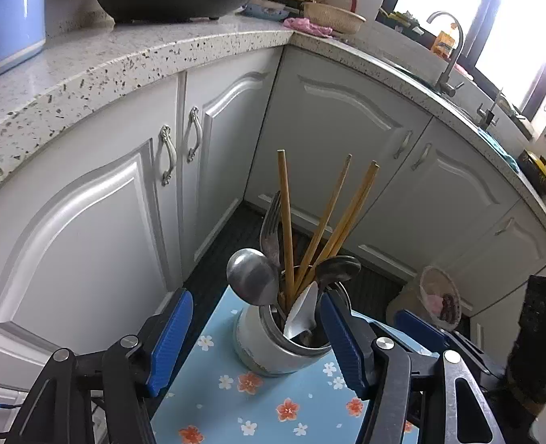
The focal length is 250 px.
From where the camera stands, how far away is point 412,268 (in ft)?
3.117

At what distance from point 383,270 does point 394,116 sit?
70.2 cm

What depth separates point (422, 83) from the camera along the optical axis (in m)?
0.745

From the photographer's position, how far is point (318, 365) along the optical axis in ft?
0.949

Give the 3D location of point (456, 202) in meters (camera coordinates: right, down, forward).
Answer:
(0.625, -0.076, 0.673)

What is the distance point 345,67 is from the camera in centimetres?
55.5

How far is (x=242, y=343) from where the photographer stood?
24.0 cm

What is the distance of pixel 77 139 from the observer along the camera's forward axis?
16.5 cm

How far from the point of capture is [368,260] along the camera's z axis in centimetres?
102.0

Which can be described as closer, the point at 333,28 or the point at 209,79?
the point at 209,79

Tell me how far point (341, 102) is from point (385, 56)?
1.948 ft

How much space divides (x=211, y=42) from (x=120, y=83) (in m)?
0.154

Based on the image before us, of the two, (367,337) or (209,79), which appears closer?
(367,337)

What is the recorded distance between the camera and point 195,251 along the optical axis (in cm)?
73.9

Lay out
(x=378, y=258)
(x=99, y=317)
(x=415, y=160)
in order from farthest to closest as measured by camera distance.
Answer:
(x=378, y=258) > (x=415, y=160) > (x=99, y=317)

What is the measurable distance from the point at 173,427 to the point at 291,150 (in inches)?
31.44

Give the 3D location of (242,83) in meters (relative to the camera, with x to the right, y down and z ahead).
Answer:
(-0.060, -0.298, 0.471)

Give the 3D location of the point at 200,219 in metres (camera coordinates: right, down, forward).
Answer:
(-0.194, -0.008, 0.647)

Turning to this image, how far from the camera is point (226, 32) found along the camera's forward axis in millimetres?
284

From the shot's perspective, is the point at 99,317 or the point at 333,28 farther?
the point at 333,28

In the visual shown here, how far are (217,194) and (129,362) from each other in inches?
25.64

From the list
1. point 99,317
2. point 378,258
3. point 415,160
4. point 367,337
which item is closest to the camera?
point 367,337

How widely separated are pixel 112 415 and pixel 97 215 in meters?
0.272
